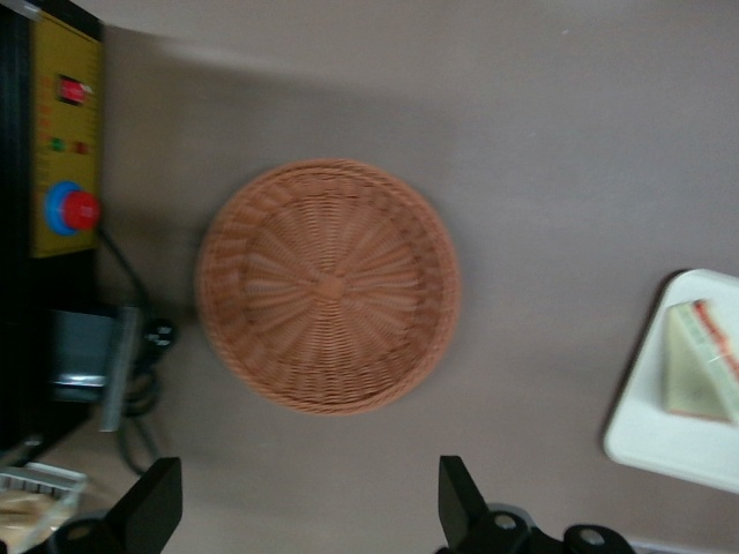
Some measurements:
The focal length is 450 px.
Prompt: Work out how far the point at (219, 218) is from the camera's viewpoint. Reply in plain English.
Response: The point at (219, 218) sits about 48.7 centimeters away.

Prompt: How far does the point at (547, 180) sit from the point at (52, 229)? Reply in plain English.
Response: Estimated: 53.8 centimeters.

Prompt: Please estimate how far the point at (440, 124) lies from the point at (255, 207). Reply in plain English.
Response: About 23.0 centimeters, straight-line.

Prompt: Let me know the depth of the point at (255, 207). Reply in plain English.
Response: The camera is 50.0 centimeters from the point at (255, 207).

Prompt: Tell me the distance from the camera to the point at (241, 194). Reply in plain English.
Response: About 48.2 centimeters from the camera.

Prompt: What's the camera depth reading for the point at (440, 124)? Reply in plain English.
Response: Maybe 51.2 centimeters.

